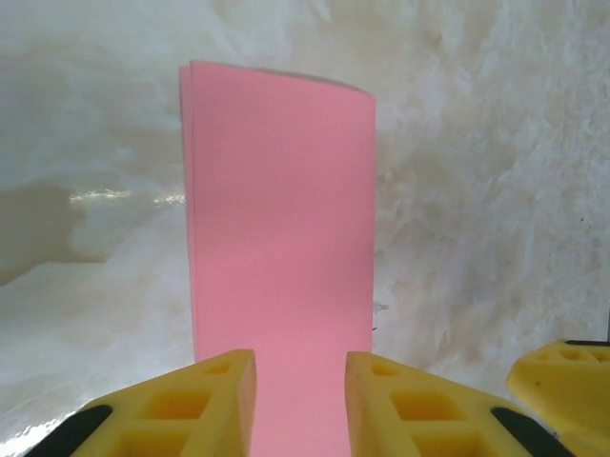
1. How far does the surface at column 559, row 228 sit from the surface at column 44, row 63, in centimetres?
around 40.0 cm
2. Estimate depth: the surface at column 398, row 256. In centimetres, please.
around 20.8 cm
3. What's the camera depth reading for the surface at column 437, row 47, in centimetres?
around 21.1 cm
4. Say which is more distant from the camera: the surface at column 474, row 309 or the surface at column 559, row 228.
the surface at column 559, row 228
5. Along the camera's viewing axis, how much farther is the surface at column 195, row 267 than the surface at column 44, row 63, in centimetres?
around 3.4 cm
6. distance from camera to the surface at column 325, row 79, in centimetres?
around 16.6 cm
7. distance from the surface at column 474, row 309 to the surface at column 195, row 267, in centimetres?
around 21.0 cm
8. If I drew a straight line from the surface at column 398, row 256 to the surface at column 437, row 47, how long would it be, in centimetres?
around 12.1 cm
